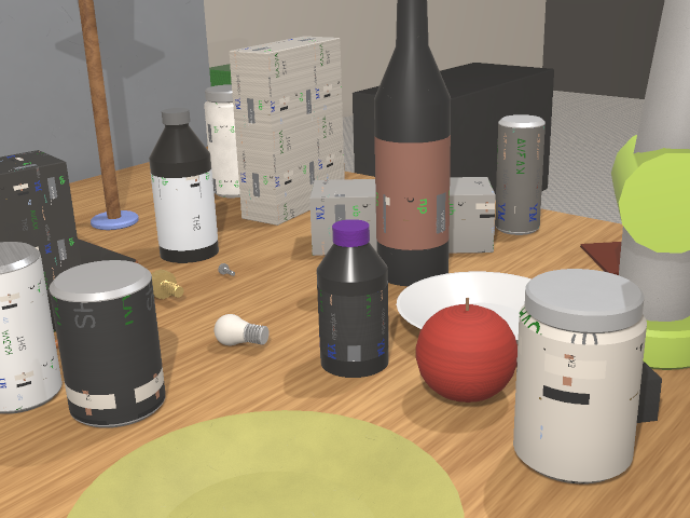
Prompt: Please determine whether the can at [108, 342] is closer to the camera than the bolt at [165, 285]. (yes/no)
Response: yes

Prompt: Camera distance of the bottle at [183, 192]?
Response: 945 millimeters

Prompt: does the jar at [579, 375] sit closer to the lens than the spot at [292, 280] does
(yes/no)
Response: yes

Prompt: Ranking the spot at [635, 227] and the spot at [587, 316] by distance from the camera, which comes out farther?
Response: the spot at [635, 227]

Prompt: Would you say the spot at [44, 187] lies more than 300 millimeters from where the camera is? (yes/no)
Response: yes

